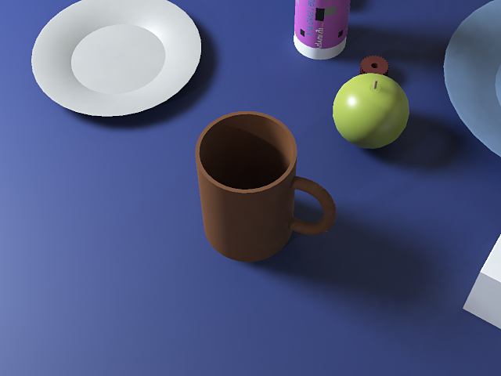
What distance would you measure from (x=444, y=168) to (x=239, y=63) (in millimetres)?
221

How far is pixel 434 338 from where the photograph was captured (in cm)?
61.4

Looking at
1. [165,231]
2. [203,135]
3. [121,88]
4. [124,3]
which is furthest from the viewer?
[124,3]

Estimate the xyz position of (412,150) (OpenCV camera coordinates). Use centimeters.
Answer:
(14.5, -3.4, 71.4)

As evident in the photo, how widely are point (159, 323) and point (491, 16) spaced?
44.0 cm

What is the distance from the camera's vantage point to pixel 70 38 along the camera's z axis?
78.6 centimetres

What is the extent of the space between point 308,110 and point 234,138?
133mm

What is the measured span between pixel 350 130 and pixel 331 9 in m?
0.12

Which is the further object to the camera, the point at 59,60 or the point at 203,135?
the point at 59,60

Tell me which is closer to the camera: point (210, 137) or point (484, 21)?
point (210, 137)

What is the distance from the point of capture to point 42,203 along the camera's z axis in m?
0.69

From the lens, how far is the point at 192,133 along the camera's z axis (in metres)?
0.73

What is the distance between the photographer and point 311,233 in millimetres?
635

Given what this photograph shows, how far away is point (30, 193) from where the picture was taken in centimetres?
69.4

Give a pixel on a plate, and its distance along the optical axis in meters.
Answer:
(116, 56), 0.778 meters

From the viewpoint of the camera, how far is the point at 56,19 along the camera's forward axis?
79.2 centimetres

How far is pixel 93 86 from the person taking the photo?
0.76 metres

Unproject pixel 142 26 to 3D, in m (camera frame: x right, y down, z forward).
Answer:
(-0.109, -0.162, 0.799)
